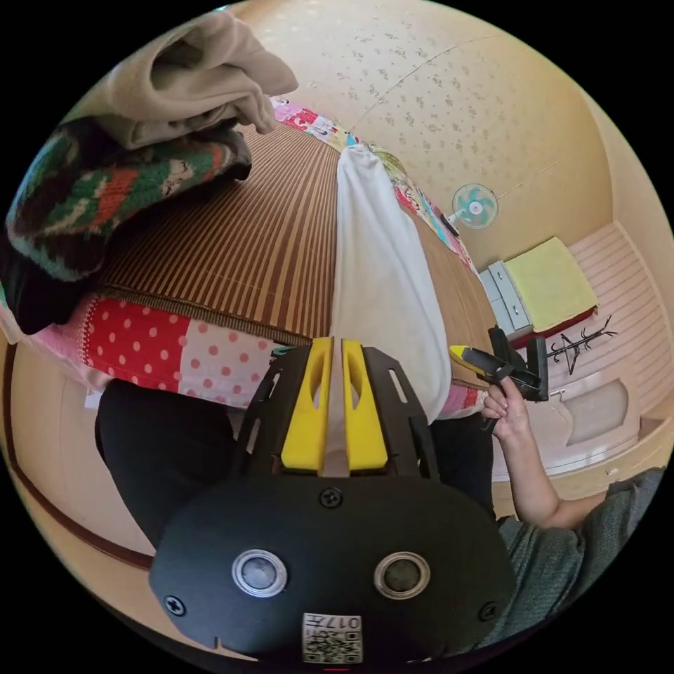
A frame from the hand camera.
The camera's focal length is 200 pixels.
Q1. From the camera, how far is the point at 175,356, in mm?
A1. It's about 195 millimetres away.

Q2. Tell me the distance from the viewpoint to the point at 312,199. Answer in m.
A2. 0.455 metres.

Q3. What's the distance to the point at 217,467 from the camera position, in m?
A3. It's 0.193 metres away.

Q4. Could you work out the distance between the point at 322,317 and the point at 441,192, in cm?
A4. Around 254.2 centimetres.

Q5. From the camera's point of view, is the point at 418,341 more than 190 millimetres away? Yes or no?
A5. yes

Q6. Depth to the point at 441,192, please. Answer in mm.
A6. Maybe 1727 millimetres.

